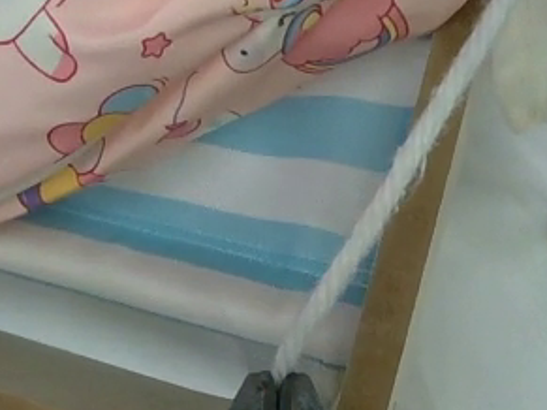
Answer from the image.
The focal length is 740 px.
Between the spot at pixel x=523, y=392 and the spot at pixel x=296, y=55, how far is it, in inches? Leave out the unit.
7
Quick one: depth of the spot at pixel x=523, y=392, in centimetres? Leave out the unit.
27
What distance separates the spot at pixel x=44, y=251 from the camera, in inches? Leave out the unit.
9
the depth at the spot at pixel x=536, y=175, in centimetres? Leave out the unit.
29
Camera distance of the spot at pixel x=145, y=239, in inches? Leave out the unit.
9
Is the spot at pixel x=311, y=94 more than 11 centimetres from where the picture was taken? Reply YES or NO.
YES
